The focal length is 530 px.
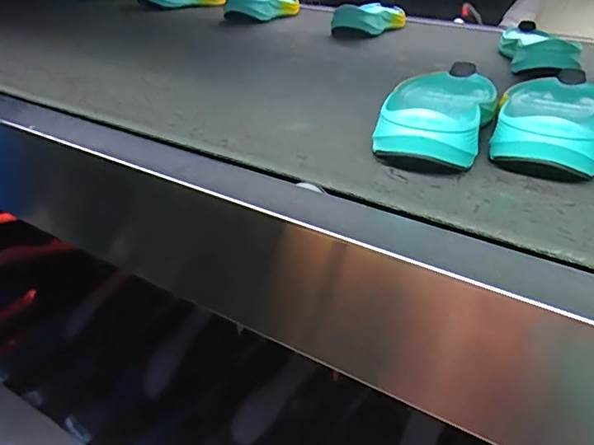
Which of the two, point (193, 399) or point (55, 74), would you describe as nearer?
point (193, 399)

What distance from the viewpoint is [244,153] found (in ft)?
1.28

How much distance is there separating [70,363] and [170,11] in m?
0.67

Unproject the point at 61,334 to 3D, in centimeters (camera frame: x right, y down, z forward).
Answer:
(-39.0, 18.6, 87.3)

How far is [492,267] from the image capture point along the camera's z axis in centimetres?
26.0

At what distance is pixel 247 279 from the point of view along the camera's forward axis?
767 millimetres

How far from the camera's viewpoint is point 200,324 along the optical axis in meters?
0.84

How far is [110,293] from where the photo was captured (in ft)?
3.01

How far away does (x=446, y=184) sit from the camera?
356mm

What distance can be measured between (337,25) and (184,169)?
559mm

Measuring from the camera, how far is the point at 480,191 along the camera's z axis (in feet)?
1.14

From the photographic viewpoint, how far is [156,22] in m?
1.04

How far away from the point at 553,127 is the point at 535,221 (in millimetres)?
73

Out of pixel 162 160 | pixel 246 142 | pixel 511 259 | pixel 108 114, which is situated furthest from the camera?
pixel 108 114

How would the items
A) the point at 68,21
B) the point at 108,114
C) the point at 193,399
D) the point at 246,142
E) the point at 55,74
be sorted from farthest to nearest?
the point at 55,74, the point at 68,21, the point at 193,399, the point at 108,114, the point at 246,142

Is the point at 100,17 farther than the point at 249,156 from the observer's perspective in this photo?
Yes

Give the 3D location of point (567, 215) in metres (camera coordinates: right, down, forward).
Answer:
(0.165, -0.004, 0.321)

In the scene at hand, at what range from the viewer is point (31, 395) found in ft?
2.46

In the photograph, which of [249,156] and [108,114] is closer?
[249,156]

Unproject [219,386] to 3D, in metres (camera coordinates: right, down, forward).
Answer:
(-0.116, 0.247, 0.789)

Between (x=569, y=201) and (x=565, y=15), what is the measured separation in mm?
1086

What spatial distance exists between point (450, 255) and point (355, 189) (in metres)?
0.09

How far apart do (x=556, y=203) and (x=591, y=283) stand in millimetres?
99
